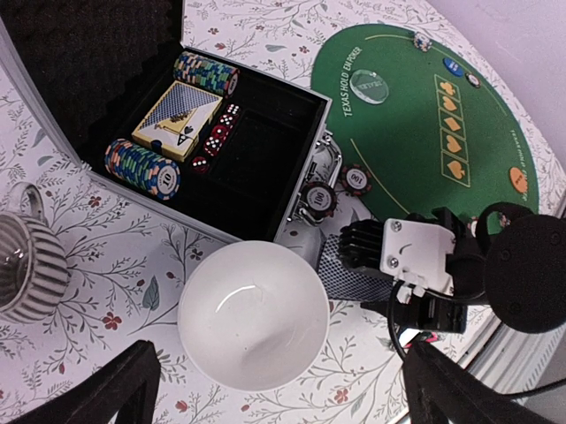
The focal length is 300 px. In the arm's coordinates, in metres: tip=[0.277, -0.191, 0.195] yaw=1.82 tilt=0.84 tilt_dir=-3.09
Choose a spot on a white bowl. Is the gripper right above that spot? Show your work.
White bowl: pixel (254, 302)
Going straight down, the gripper lands at: (240, 334)
Offset right in the image ≈ 0.012 m
Offset up in the image ≈ 0.031 m
Image right, in the arm's axes = (cos(yaw), sin(yaw)) = (cos(1.82), sin(1.82)) = (-0.247, 0.969)
Image up, in the arm's axes = (-sin(yaw), cos(yaw)) = (-0.969, -0.247)
Move = offset right · image right + offset up · image up = 0.012 · (-0.247, 0.969) + 0.031 · (-0.969, -0.247) = (-0.033, 0.004) m
New position = tip + move = (0.277, -0.191) + (-0.033, 0.004) = (0.244, -0.187) m
Length of the move = √((-0.033)² + 0.004²) = 0.033 m
Lined up (within 0.02 m)? 0.033 ≥ 0.02, so no
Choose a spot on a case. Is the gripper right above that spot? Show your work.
Case: pixel (87, 62)
Going straight down, the gripper lands at: (240, 334)
Offset right in the image ≈ -0.151 m
Offset up in the image ≈ 0.200 m
Image right, in the arm's axes = (cos(yaw), sin(yaw)) = (cos(1.82), sin(1.82)) = (-0.247, 0.969)
Image up, in the arm's axes = (-sin(yaw), cos(yaw)) = (-0.969, -0.247)
Move = offset right · image right + offset up · image up = -0.151 · (-0.247, 0.969) + 0.200 · (-0.969, -0.247) = (-0.157, -0.196) m
New position = tip + move = (0.277, -0.191) + (-0.157, -0.196) = (0.120, -0.387) m
Length of the move = √((-0.157)² + (-0.196)²) = 0.251 m
Lined up (within 0.02 m)? 0.251 ≥ 0.02, so no
